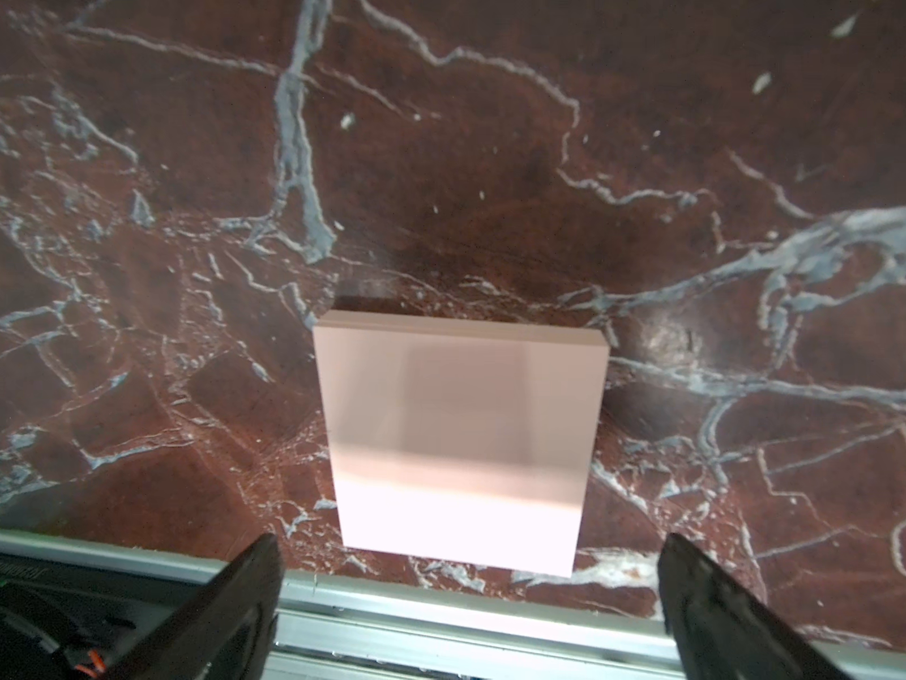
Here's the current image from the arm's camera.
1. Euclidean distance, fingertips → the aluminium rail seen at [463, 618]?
78 millimetres in a straight line.
